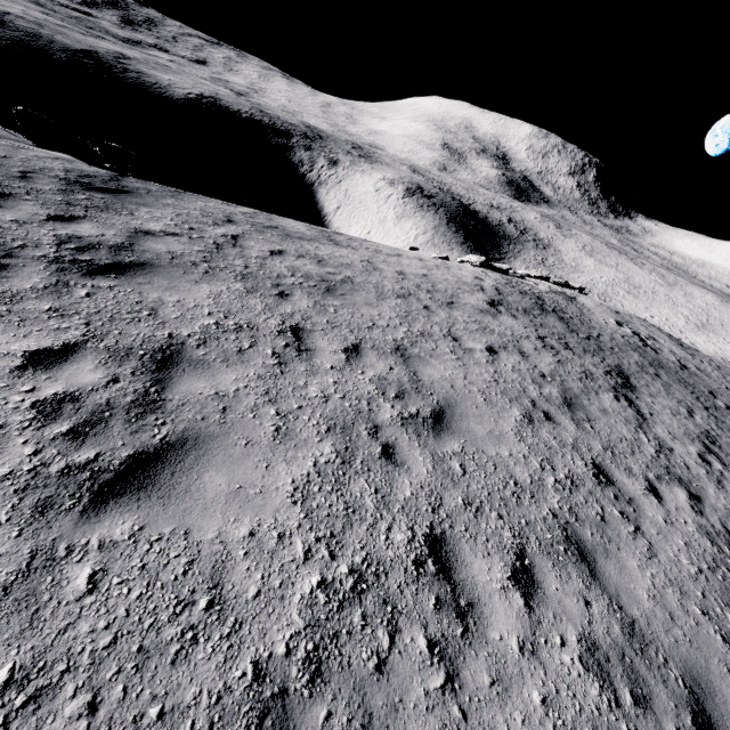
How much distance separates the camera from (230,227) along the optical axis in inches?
374

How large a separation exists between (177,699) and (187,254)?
22.9 feet

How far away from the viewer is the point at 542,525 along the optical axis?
4738mm

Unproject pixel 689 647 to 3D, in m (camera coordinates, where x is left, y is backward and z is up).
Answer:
(-3.59, -4.04, -3.12)

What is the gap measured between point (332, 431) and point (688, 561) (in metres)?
5.41

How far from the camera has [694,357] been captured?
17797 mm

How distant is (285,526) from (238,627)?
2.92 feet

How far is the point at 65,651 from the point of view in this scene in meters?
2.31

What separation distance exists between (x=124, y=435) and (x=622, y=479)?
7485 millimetres

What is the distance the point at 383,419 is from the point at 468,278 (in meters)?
10.7

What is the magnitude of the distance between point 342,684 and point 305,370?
377 centimetres

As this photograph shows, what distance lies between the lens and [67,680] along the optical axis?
2.22 metres

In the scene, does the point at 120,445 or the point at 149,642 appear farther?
the point at 120,445

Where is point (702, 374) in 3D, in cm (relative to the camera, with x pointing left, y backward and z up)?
(-1405, -1521, -40)

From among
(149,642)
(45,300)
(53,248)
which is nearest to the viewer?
(149,642)

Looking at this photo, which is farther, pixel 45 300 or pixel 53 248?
pixel 53 248

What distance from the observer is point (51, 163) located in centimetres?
859

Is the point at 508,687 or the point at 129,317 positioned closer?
the point at 508,687

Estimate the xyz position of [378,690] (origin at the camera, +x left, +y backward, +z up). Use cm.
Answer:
(-10, -272, -243)

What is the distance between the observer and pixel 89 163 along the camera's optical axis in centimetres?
1257

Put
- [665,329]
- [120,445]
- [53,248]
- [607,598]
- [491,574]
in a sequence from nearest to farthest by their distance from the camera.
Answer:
[120,445]
[491,574]
[607,598]
[53,248]
[665,329]

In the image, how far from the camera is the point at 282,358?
562cm

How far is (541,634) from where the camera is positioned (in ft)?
11.6
